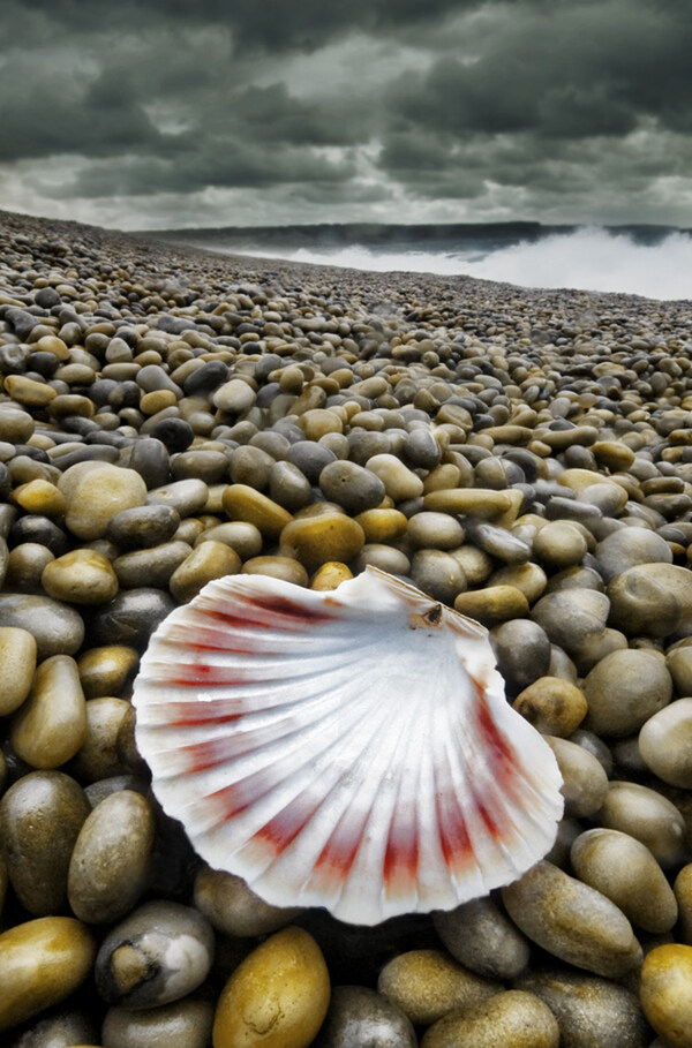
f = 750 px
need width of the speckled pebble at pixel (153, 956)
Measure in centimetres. 2.9
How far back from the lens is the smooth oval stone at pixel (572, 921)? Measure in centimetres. 17.7
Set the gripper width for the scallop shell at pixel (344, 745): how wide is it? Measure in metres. 0.127
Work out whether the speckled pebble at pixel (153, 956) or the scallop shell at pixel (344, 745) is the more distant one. scallop shell
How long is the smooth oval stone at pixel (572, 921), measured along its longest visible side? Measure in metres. 0.035
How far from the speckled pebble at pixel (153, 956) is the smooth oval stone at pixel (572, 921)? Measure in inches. 3.8
